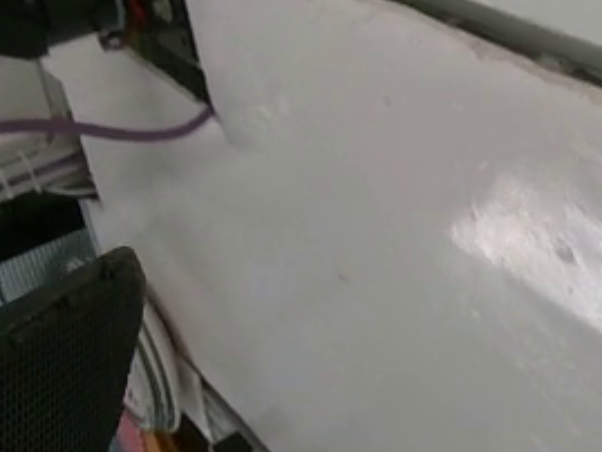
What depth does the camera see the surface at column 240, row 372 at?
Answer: 76.5 centimeters.
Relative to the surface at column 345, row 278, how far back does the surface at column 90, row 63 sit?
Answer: 27.1 centimeters.
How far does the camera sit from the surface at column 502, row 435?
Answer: 40.6 centimeters.
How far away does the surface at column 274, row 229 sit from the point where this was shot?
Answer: 55.0 centimeters.
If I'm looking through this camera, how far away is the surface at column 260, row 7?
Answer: 43.5 centimeters.
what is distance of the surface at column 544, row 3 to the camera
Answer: 26.8 centimeters.
